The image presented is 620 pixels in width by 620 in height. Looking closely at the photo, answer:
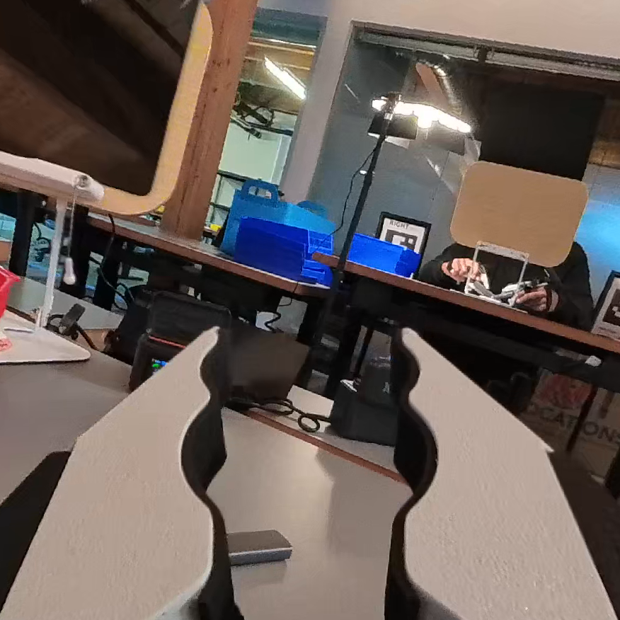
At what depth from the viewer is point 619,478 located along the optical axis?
5.925 feet

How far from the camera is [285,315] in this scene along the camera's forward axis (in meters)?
3.024

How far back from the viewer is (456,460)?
0.293 feet

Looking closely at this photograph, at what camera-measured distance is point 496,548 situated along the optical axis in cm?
7.3

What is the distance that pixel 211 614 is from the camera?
2.67 inches

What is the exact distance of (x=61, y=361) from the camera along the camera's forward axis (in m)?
0.538

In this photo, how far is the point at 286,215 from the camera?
2.323 m

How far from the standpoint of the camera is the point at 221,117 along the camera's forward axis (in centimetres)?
313.5

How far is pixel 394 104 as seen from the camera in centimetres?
174.1
